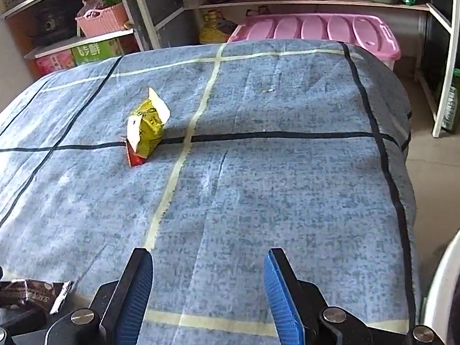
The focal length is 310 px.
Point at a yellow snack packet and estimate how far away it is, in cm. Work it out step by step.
Location: (147, 129)
Opposite edges: (127, 152), (164, 101)
Size in pixels = sqrt((164 - 127)^2 + (152 - 101)^2) = 63 px
True size ≈ 5.6 cm
Distance = focal length * true size / size in pixels = 310 * 5.6 / 63 = 27.6 cm
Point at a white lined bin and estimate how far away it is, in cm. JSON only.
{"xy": [458, 235], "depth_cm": 13.8}
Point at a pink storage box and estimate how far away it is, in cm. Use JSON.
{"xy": [317, 32], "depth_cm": 84.6}
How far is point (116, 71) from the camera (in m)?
0.426
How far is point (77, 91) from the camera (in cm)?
41.8
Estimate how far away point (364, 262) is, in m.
0.152
